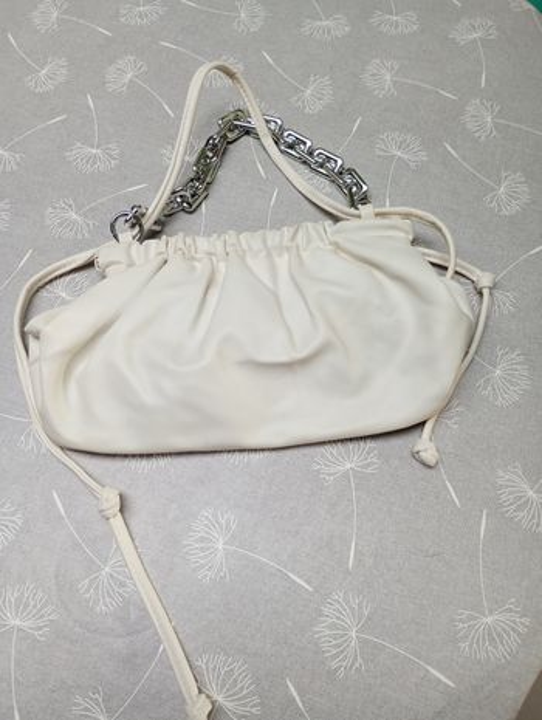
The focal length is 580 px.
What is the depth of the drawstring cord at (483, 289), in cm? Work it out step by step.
Edges: (443, 254), (431, 468)
Physical size ≈ 14.9 cm
Size in the image = √((443 - 431)² + (468 - 254)²) = 214 px
Depth = focal length · physical size / size in the image = 580 · 14.9 / 214 = 40.4 cm
